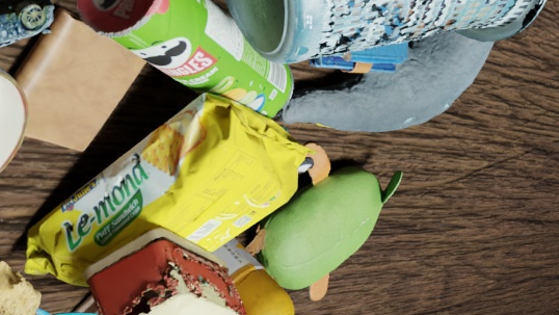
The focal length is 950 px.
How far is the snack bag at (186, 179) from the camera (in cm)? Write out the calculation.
Opposite edges: (65, 283), (275, 121)
Physical span ≈ 23.8 cm
Span in the image = √((275 - 65)² + (283 - 121)²) = 265 px
Distance from the camera = focal length · physical span / span in the image = 950 · 23.8 / 265 = 85.3 cm
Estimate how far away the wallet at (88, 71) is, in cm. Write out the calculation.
Opposite edges: (99, 34), (30, 138)
Physical span ≈ 9.8 cm
Span in the image = √((99 - 30)² + (138 - 34)²) = 125 px
Distance from the camera = focal length · physical span / span in the image = 950 · 9.8 / 125 = 74.5 cm
